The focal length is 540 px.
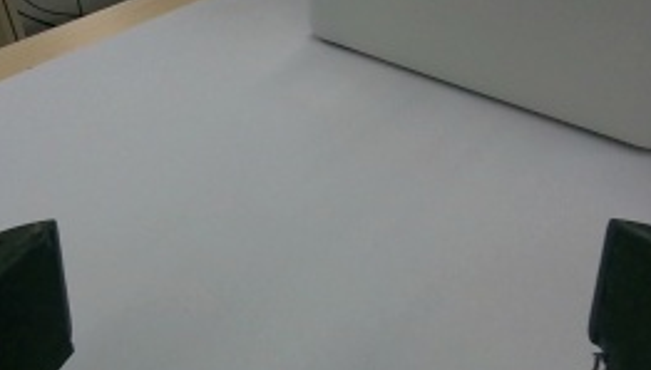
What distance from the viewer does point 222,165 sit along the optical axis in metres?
0.30

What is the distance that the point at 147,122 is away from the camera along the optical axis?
33.5 centimetres

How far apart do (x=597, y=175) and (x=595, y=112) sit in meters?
0.04

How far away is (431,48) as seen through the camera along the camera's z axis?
37.2 centimetres

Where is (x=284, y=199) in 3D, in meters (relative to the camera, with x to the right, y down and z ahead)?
(-0.022, 0.008, 0.286)

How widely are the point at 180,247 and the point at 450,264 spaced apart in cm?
12.9

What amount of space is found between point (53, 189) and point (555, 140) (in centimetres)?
29.6

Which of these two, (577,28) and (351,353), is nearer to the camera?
(351,353)

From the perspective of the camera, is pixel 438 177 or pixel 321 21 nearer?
pixel 438 177

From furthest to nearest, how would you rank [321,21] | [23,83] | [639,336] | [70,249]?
[321,21] > [23,83] > [70,249] > [639,336]

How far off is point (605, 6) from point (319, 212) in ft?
0.61

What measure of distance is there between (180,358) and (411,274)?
0.359 ft

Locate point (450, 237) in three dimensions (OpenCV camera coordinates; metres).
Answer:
(0.061, 0.026, 0.271)

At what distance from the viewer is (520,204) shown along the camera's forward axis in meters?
0.29

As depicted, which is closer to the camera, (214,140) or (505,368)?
(505,368)

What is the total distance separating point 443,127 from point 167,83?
0.19 m

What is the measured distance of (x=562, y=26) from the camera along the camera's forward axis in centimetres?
31.5

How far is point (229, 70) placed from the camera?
0.39 metres

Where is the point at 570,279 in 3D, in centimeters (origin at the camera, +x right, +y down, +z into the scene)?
(11.2, 4.4, 25.5)

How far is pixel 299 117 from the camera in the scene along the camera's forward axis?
34.8cm

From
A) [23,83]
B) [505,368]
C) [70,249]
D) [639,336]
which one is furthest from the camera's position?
[23,83]

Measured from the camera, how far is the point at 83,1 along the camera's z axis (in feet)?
5.66

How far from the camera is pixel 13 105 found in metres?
0.34
